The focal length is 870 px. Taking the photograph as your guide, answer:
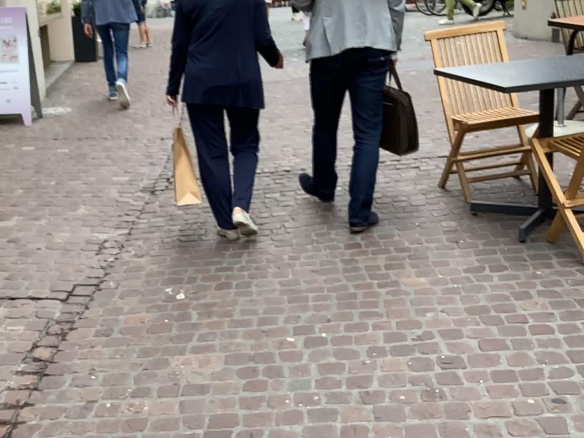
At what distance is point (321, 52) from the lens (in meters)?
4.40

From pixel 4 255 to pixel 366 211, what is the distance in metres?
1.92

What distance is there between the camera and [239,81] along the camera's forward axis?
4.24 metres

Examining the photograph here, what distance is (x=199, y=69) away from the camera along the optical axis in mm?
4224

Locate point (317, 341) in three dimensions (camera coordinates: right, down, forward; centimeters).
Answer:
(9, 47, 335)

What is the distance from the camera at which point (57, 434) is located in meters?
2.81

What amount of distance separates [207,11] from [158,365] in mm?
1809

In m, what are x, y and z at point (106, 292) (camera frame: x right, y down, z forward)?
(-0.86, 0.34, 3.98)

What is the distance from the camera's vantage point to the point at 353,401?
113 inches

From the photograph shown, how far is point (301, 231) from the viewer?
466 cm

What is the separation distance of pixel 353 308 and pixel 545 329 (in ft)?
2.46

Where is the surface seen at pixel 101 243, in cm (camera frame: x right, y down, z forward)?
(-103, 13, 466)

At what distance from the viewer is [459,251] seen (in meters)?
4.20

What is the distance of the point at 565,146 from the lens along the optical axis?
3809 millimetres

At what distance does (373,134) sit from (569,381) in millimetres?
1960

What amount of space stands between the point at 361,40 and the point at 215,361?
6.22 feet

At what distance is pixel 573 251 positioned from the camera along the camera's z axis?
13.5 ft
